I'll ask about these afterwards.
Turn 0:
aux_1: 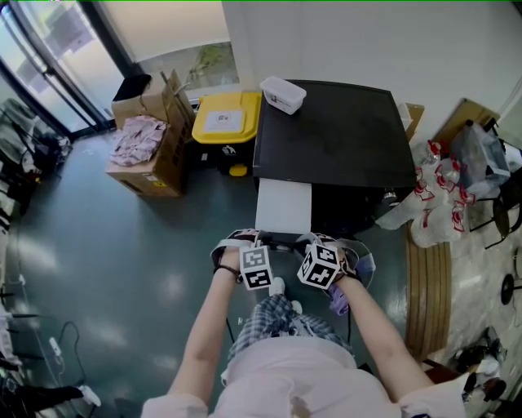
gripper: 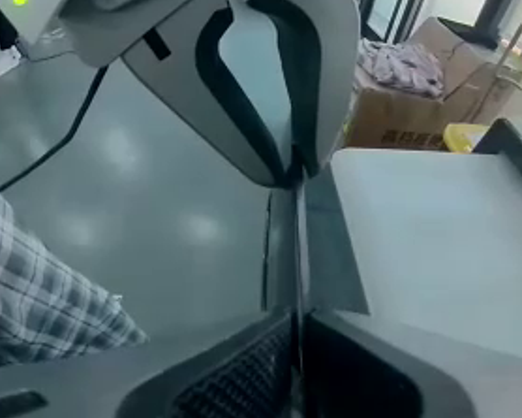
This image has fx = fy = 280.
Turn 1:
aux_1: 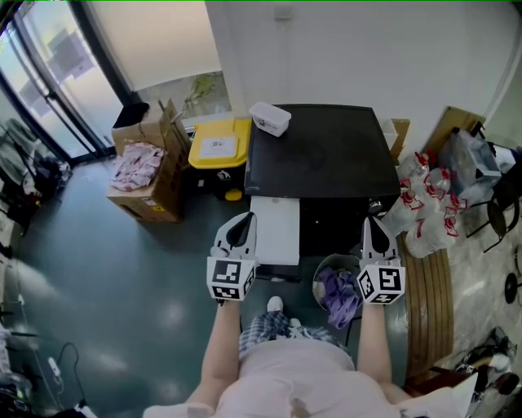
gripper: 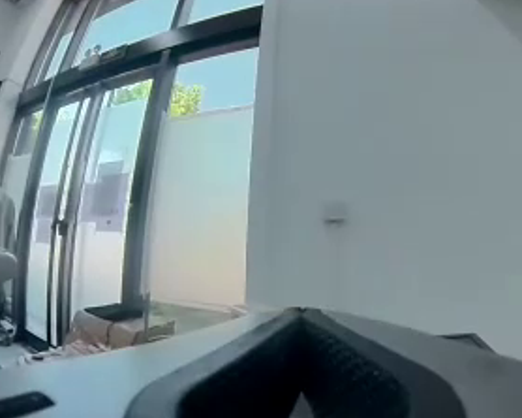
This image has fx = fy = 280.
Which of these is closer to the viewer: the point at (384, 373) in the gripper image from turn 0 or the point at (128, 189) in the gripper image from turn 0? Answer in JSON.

{"answer": "point at (384, 373) in the gripper image from turn 0"}

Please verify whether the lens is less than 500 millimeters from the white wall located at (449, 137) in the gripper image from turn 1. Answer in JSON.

{"answer": false}

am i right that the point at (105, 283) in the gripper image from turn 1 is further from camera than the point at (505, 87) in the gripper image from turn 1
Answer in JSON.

{"answer": true}

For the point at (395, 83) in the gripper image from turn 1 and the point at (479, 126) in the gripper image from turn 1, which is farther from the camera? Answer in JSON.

{"answer": "point at (395, 83) in the gripper image from turn 1"}

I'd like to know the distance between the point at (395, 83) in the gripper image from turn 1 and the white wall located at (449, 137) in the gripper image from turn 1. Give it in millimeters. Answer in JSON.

{"answer_mm": 350}

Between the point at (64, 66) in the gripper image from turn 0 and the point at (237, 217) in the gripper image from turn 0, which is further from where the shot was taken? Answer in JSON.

{"answer": "point at (64, 66) in the gripper image from turn 0"}

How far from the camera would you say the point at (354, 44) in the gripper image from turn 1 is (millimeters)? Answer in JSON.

{"answer_mm": 1199}

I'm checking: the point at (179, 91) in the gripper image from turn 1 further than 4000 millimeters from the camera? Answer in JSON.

{"answer": false}

